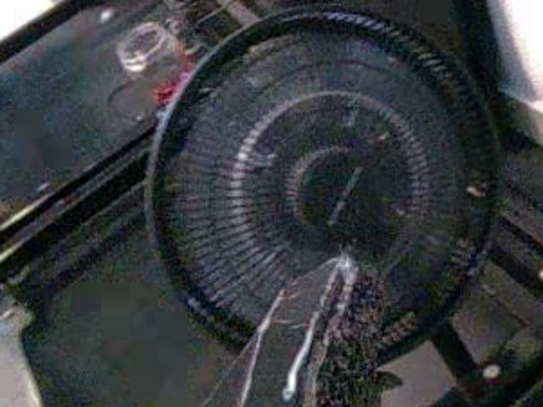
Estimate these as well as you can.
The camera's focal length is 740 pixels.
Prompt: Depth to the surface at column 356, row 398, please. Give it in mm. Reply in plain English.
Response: The distance between the camera and the surface at column 356, row 398 comes out to 96 millimeters.

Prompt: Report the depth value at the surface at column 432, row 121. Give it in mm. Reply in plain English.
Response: The range from the camera to the surface at column 432, row 121 is 695 millimeters.

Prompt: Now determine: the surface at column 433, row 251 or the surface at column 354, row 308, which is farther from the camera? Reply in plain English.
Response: From the camera's viewpoint, the farther of the surface at column 433, row 251 and the surface at column 354, row 308 is the surface at column 433, row 251.

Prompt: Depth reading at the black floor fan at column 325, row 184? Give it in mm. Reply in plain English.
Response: The photo places the black floor fan at column 325, row 184 at a depth of 664 millimeters.

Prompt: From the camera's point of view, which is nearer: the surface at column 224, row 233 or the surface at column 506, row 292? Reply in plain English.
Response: The surface at column 224, row 233 and the surface at column 506, row 292 differ in depth, and the closer of them is the surface at column 224, row 233.

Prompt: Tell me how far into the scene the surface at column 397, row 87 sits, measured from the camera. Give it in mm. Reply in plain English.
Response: The surface at column 397, row 87 sits 682 millimeters from the camera.

